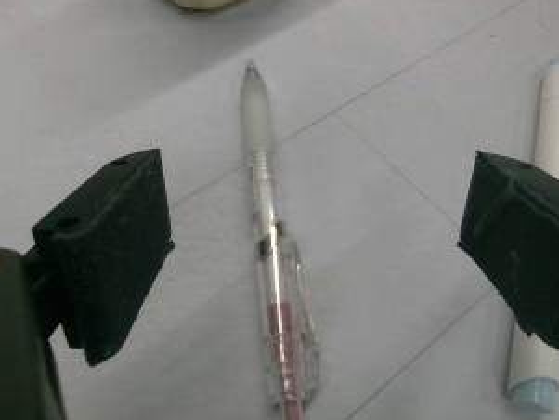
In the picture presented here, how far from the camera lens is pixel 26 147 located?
0.171 metres

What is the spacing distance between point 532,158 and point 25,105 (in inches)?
8.56

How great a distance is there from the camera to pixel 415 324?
12.9 cm

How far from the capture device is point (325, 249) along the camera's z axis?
14.3 centimetres

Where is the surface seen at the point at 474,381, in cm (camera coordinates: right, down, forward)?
(5.9, 5.2, 12.0)

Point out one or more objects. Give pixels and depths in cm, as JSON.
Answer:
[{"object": "white marker", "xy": [556, 132], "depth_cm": 15.7}, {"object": "pen", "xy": [272, 270], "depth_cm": 13.6}]

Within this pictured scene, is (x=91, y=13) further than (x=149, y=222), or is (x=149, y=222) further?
(x=91, y=13)

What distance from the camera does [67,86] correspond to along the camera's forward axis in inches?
7.37

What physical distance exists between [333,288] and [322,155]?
0.183ft

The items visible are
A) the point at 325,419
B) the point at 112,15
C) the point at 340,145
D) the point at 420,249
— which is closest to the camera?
the point at 325,419

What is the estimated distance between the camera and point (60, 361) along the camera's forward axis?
0.419 feet

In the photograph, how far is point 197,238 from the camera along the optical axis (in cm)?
14.8

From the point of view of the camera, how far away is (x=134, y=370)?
0.414ft

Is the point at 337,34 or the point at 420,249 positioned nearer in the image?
the point at 420,249

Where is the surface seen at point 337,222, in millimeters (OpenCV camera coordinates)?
(21, 4, 148)

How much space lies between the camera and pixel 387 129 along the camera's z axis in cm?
16.7

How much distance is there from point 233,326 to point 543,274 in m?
0.090

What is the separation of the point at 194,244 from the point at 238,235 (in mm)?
16
